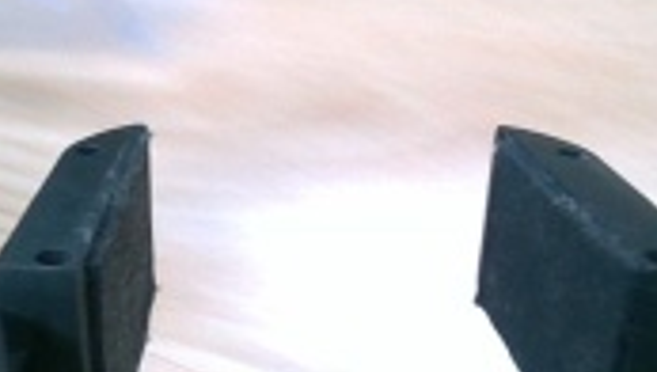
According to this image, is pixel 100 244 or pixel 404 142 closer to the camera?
pixel 100 244

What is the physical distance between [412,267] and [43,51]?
16.9 cm

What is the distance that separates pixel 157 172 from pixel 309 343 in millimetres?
76

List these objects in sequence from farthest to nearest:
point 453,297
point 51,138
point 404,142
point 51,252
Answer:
point 51,138 > point 404,142 > point 453,297 > point 51,252

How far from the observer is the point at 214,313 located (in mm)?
202

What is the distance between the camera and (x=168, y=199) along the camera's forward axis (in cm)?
23.0

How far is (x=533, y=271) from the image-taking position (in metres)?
0.098

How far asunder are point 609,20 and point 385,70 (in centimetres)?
6.0

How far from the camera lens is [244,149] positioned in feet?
0.764

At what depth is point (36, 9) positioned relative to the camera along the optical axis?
307 mm

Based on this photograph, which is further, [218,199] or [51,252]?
[218,199]

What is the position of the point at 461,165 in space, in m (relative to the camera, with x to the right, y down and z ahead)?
(0.032, -0.005, 0.210)

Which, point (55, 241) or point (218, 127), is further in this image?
point (218, 127)

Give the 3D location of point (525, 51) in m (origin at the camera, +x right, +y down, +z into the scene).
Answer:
(0.052, -0.036, 0.227)

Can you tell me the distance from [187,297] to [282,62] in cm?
8.2

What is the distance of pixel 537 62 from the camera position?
0.732 ft

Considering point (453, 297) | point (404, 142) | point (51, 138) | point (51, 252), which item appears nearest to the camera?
point (51, 252)

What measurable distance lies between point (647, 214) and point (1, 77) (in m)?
0.255

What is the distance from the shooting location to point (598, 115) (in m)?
0.208

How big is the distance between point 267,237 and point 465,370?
0.203 feet

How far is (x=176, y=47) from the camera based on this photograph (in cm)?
27.0

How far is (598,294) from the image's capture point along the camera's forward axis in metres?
0.083

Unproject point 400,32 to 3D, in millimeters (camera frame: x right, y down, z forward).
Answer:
(21, -45, 245)
